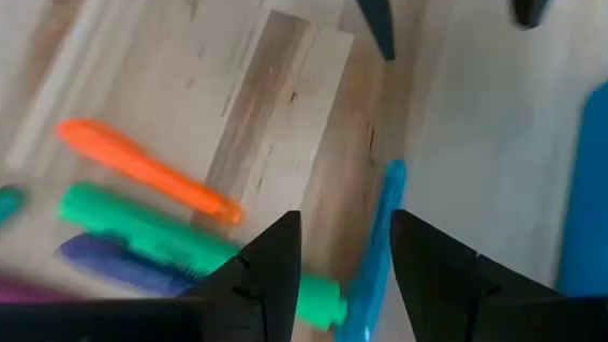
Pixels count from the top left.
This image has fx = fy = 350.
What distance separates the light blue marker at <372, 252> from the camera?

~0.150 m

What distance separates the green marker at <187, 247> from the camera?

~0.140 m

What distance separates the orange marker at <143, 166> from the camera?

~0.150 m

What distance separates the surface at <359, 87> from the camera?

~0.168 m

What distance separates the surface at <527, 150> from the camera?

~0.165 m

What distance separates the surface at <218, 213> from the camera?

~0.150 m

